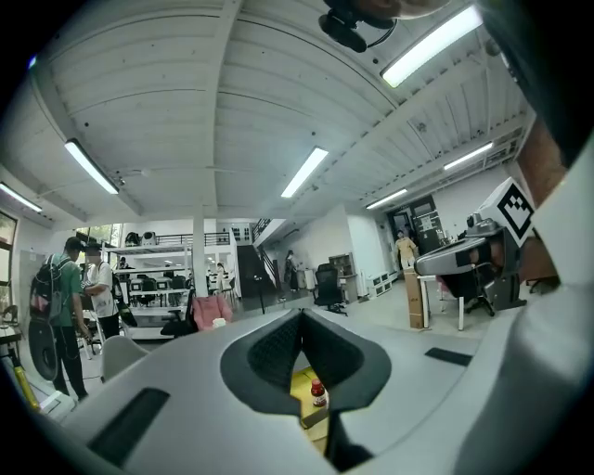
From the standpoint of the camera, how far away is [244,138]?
1.55m

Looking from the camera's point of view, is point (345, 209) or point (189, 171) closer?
point (189, 171)

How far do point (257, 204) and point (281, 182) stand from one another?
1068mm

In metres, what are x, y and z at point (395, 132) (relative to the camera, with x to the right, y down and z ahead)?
(1.491, -1.659, 1.612)

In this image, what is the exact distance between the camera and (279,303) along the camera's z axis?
11.261 feet

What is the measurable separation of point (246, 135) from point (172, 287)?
9.358ft

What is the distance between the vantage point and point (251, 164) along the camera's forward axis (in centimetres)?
206.2

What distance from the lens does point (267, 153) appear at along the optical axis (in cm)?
189.4

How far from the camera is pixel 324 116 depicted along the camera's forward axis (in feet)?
4.58

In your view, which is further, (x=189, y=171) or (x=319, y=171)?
(x=319, y=171)

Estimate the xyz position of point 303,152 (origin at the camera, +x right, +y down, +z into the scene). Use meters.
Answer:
(0.052, -1.346, 1.988)

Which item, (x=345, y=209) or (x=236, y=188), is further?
(x=345, y=209)

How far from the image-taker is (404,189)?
2.71 m

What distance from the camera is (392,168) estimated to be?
2.55 metres

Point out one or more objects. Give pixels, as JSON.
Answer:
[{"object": "box", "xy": [303, 384]}, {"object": "bottle", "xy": [319, 392]}]

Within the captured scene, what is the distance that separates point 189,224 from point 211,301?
20.008 ft

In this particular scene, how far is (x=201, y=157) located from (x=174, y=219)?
2046mm

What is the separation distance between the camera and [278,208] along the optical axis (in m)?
3.85
